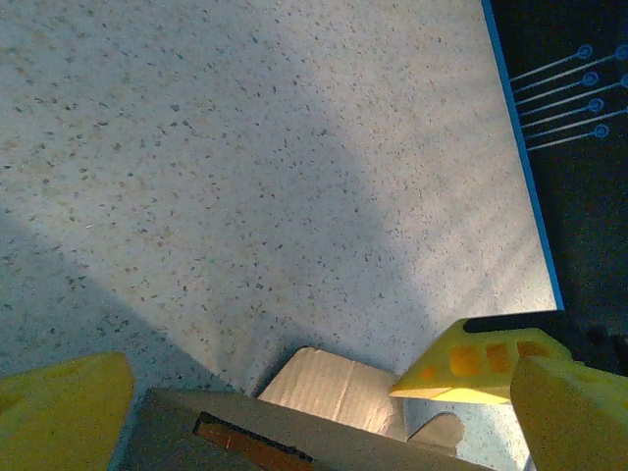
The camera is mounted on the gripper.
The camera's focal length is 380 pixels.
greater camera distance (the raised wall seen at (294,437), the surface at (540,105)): The surface at (540,105)
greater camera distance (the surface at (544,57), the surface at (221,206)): The surface at (544,57)
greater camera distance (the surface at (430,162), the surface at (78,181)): The surface at (430,162)
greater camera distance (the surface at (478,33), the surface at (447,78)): The surface at (478,33)
